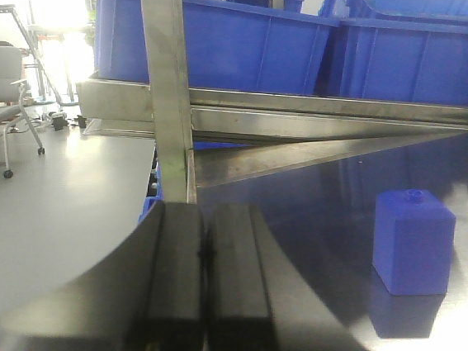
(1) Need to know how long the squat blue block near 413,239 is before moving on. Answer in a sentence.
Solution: Along its longest axis, the squat blue block near 413,239 measures 0.080 meters.
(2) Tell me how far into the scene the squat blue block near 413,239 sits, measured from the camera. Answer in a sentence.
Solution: The squat blue block near 413,239 lies at roughly 0.302 meters from the camera.
